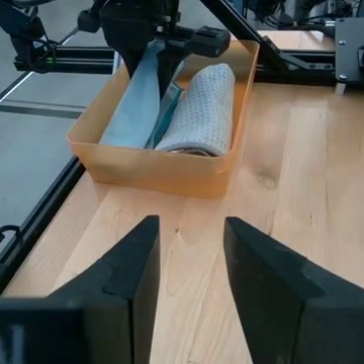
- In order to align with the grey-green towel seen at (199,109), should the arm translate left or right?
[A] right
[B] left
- [A]
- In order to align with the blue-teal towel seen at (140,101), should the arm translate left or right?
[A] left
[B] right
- [A]
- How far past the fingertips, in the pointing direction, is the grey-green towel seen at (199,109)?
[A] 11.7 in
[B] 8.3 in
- [A]
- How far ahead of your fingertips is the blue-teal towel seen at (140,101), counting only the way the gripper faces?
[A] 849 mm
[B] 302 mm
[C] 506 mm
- [B]
